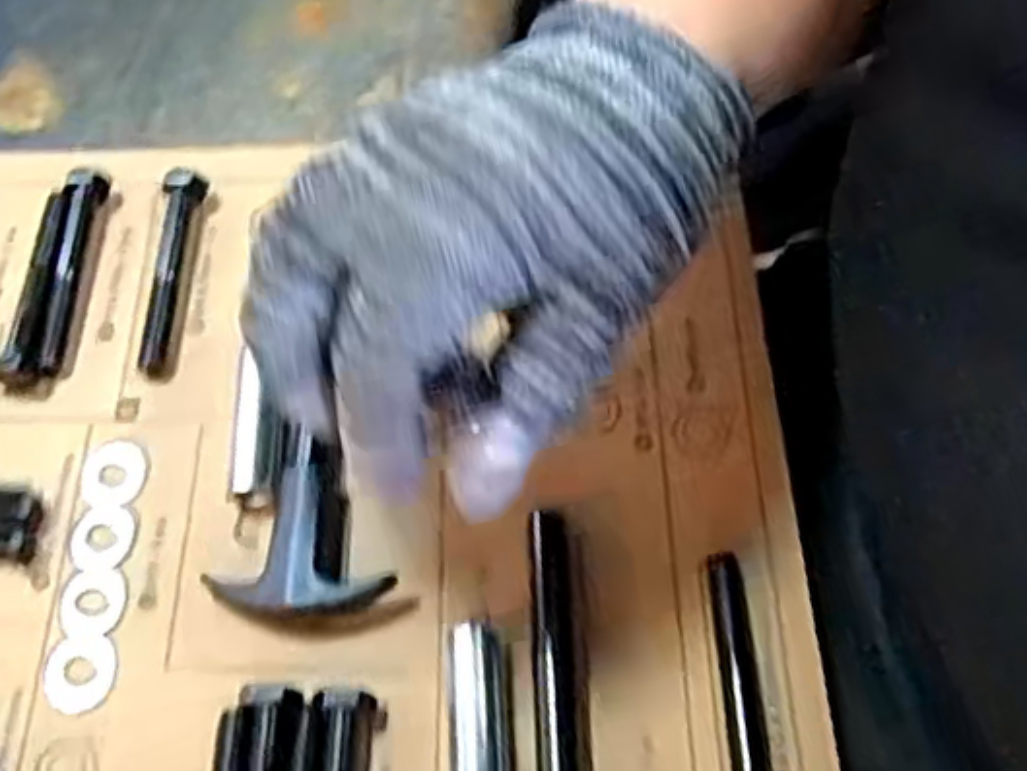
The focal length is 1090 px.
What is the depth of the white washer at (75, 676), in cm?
31.3
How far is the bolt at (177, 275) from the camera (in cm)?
38.3
